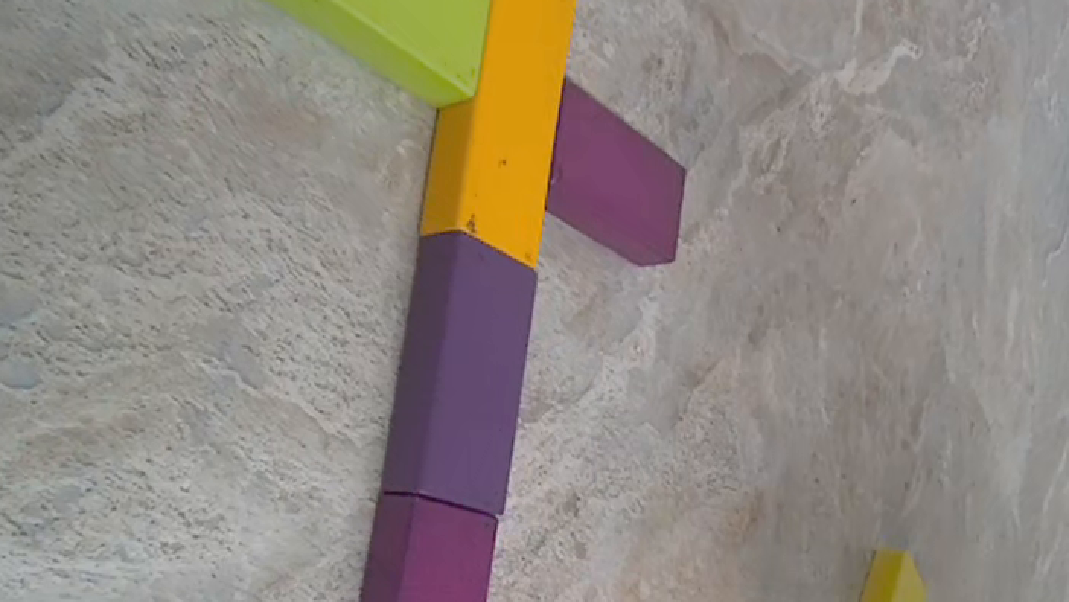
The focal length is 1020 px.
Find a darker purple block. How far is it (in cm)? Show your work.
Pixel: (454, 424)
Edge pixels: (442, 500), (481, 241)
Apparent size = √((481 - 442)² + (500 - 241)²) = 262 px
Actual size ≈ 5.9 cm
Depth = focal length · actual size / apparent size = 1020 · 5.9 / 262 = 23.0 cm
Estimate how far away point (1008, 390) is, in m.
0.563
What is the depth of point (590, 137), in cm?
27.8
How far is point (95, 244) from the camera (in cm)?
19.1
